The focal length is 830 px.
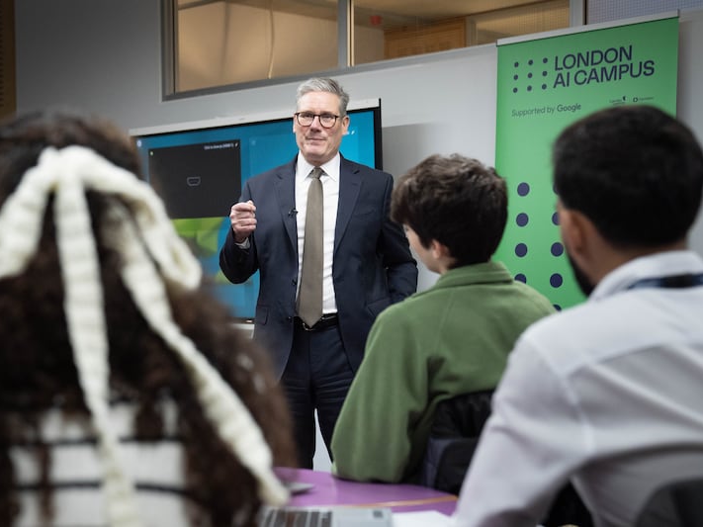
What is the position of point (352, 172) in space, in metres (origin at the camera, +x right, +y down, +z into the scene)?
(0.00, -0.36, 3.27)

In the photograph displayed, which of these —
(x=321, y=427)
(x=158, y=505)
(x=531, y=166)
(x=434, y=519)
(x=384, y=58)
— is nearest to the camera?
(x=158, y=505)

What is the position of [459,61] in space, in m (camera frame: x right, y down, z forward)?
(0.53, -0.99, 4.06)

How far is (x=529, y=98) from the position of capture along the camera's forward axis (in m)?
3.71

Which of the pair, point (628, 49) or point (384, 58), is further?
point (384, 58)

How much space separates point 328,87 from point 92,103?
2714 mm

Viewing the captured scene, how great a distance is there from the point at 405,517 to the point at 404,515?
0.01m

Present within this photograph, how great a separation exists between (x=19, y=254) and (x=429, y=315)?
107cm

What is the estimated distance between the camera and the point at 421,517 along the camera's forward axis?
1445mm

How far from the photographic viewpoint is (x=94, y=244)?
780mm

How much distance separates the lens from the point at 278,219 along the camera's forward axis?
125 inches

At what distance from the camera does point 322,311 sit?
3052mm

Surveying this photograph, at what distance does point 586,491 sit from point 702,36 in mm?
2828

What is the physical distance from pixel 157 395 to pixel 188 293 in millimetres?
111

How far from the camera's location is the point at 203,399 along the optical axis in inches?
31.5

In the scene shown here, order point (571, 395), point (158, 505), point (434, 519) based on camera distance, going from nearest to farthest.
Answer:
point (158, 505) → point (571, 395) → point (434, 519)

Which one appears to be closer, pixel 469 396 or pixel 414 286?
pixel 469 396

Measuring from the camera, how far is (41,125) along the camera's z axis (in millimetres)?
854

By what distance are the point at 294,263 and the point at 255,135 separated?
156cm

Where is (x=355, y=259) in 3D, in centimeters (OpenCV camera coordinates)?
(1, -1, 312)

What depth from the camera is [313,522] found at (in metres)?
1.39

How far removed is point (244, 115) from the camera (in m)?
4.68

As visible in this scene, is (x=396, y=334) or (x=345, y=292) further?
(x=345, y=292)
